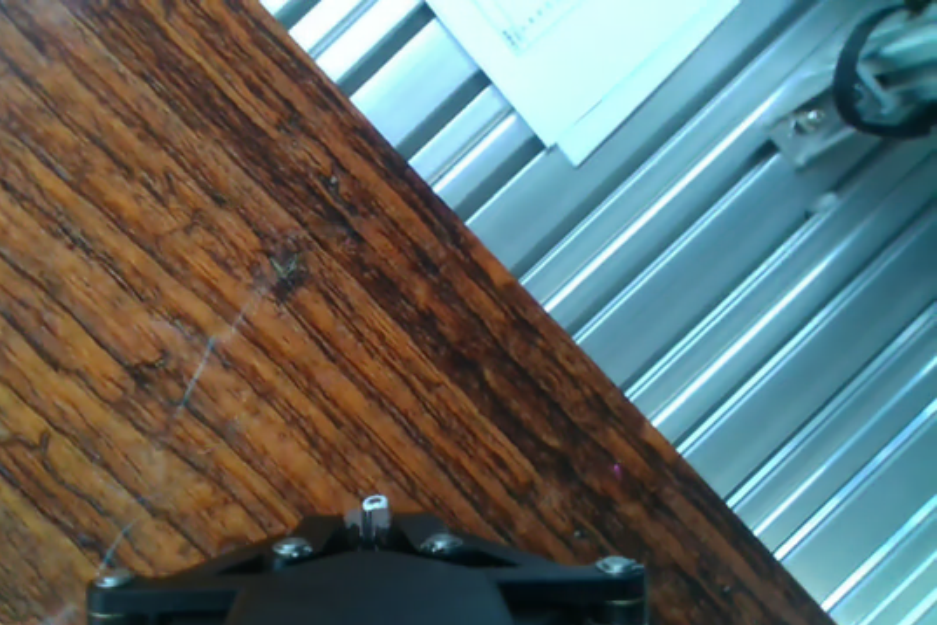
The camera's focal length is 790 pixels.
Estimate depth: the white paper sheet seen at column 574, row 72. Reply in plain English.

The white paper sheet seen at column 574, row 72 is at a depth of 37.1 cm.

